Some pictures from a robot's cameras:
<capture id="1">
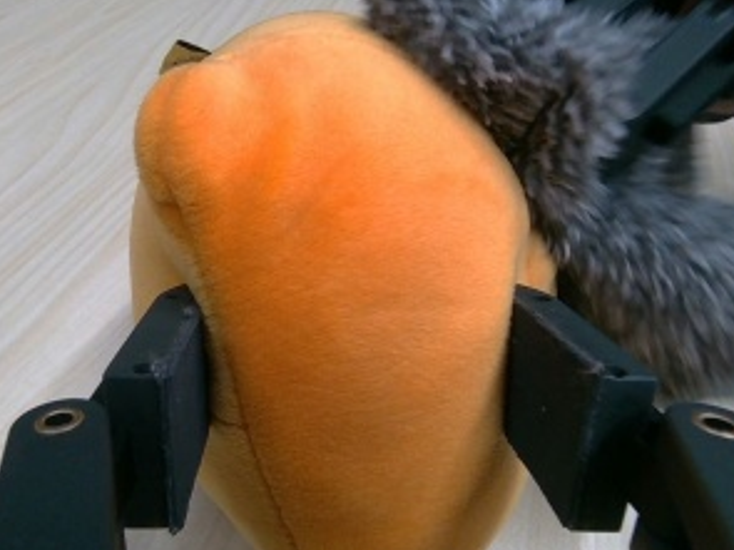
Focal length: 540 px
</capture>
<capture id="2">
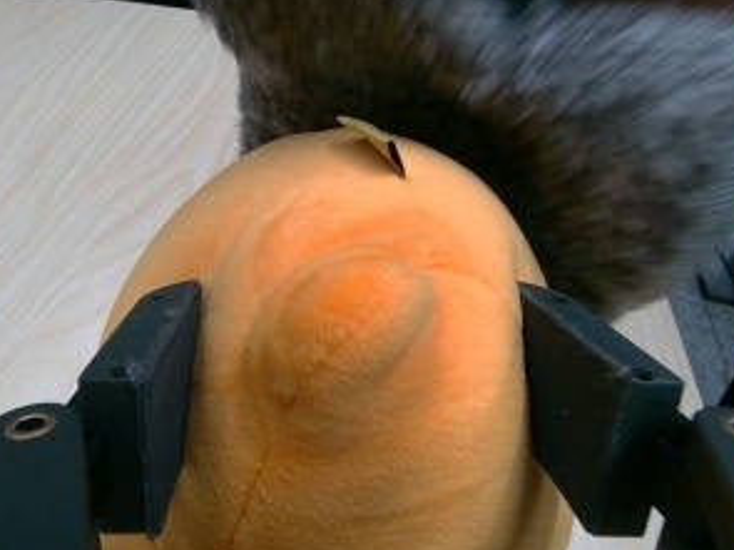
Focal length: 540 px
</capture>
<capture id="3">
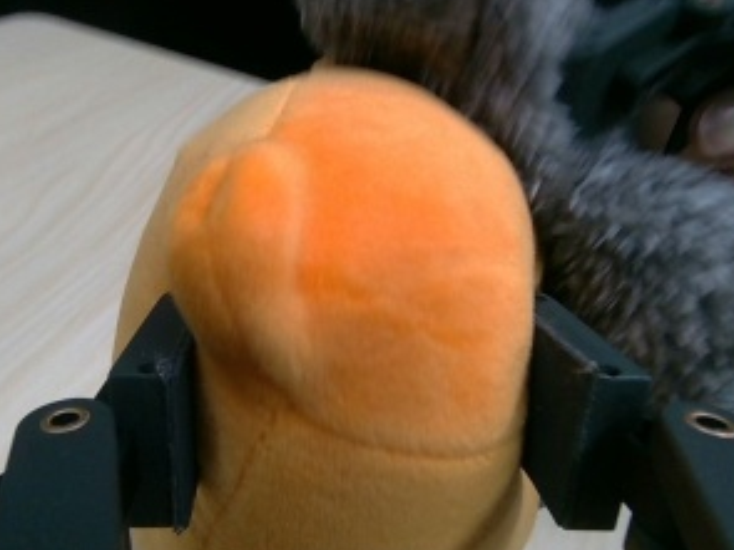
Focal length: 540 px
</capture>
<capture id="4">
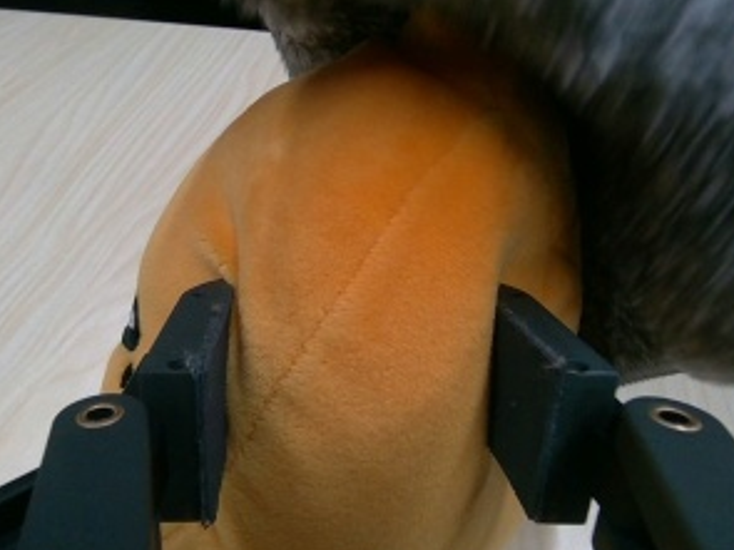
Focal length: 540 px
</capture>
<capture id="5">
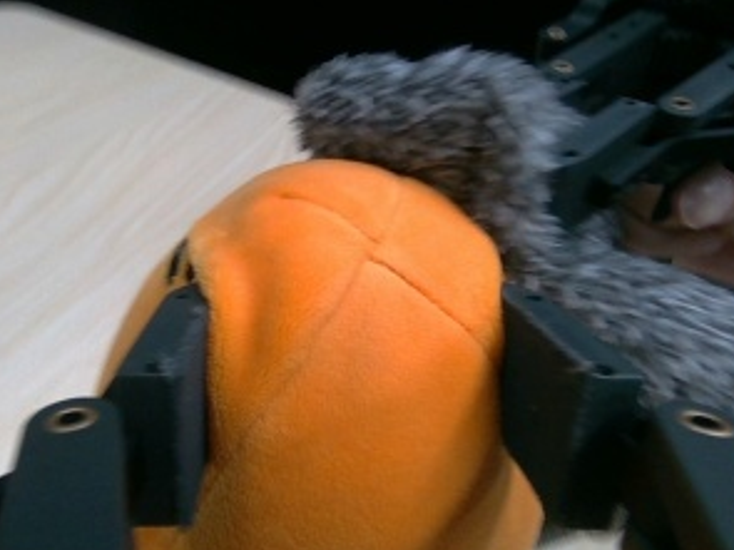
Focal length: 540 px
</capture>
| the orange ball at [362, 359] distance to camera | 8.3 cm |
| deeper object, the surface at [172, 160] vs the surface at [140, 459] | the surface at [172, 160] |
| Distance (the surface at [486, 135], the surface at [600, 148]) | 2.7 cm |
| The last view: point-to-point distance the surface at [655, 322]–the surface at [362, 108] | 7.8 cm |
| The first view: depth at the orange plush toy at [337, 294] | 8.1 cm |
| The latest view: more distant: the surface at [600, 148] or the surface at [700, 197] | the surface at [700, 197] |
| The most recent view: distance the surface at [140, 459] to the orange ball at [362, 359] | 3.5 cm |
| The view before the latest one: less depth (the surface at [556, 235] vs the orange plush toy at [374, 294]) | the orange plush toy at [374, 294] |
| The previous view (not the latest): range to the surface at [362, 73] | 9.6 cm |
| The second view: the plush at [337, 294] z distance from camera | 7.5 cm |
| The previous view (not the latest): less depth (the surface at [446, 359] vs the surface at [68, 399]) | the surface at [446, 359] |
